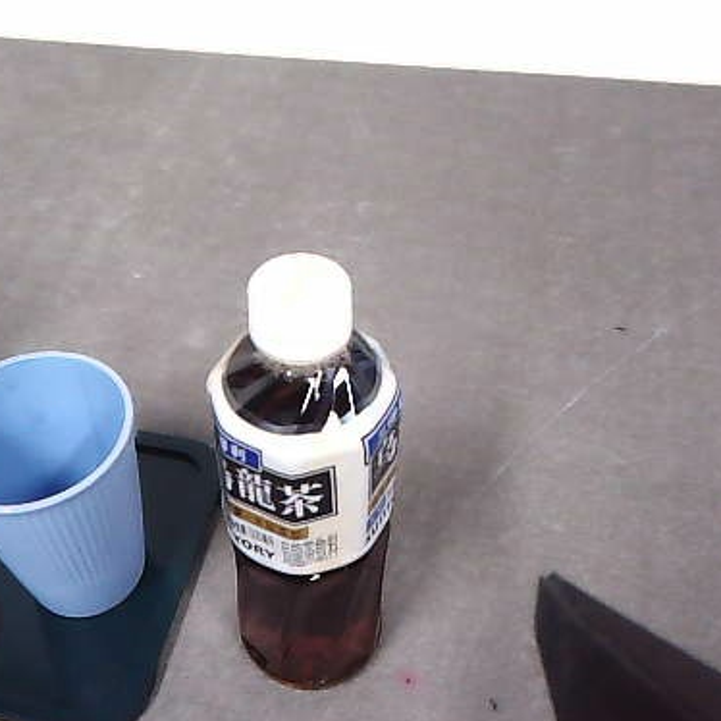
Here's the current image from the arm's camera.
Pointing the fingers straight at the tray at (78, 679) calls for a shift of 83 millimetres left and 181 millimetres down.
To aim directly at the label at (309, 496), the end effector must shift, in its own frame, down.
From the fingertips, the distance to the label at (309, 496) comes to 150 millimetres.
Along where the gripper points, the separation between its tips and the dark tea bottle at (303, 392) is 136 millimetres.
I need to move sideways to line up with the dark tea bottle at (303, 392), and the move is 11 millimetres right.
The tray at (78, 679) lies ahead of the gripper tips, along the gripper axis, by 208 millimetres.
